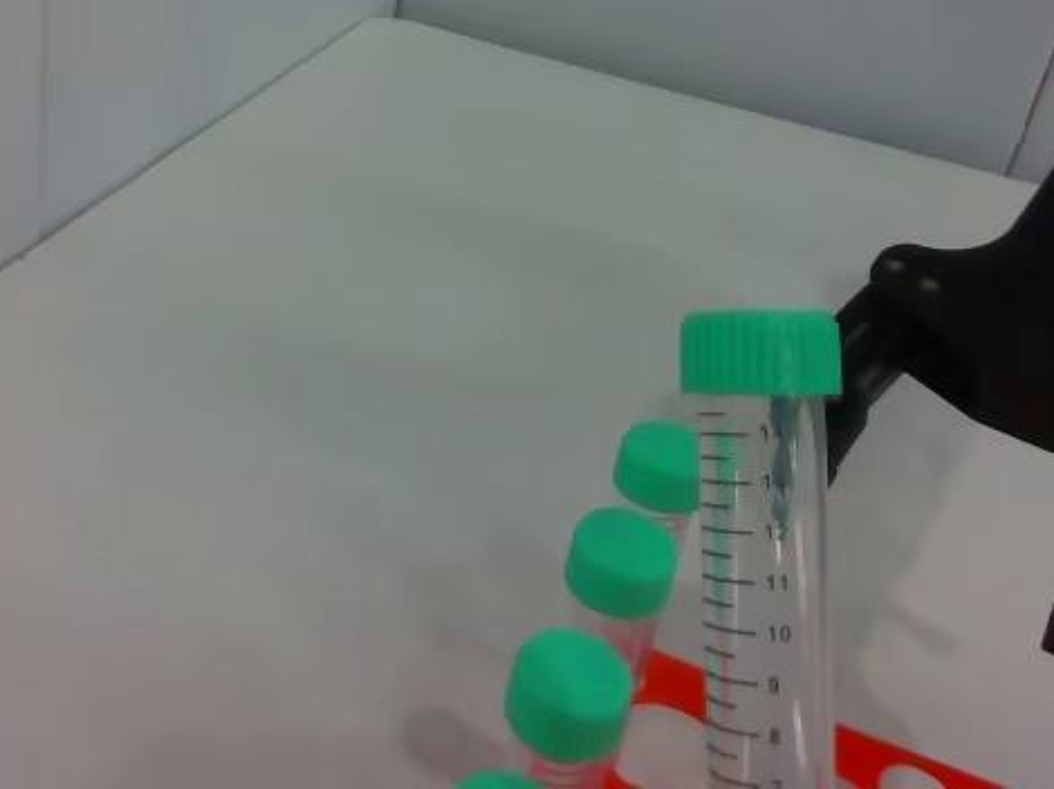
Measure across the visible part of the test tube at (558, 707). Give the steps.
True size ≈ 1.9 cm
Opposite edges: (508, 695), (623, 724)
Size in pixels = sqrt((623 - 508)^2 + (724 - 695)^2) = 119 px
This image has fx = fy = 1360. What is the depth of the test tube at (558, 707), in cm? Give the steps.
Depth = focal length * true size / size in pixels = 1360 * 1.9 / 119 = 21.7 cm
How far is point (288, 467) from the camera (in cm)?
45.2
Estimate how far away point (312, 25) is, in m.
0.74
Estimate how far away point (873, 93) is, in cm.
78.1
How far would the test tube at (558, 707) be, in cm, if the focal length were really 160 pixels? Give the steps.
Depth = focal length * true size / size in pixels = 160 * 1.9 / 119 = 2.6 cm
